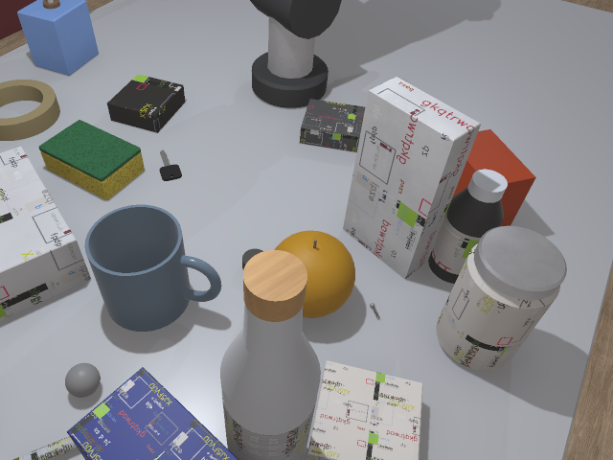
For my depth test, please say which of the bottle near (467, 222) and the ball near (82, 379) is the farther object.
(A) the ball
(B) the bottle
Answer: B
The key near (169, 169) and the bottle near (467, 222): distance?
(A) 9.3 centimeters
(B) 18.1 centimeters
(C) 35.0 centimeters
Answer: C
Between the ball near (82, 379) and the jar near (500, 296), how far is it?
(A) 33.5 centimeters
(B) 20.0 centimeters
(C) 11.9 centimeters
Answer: A
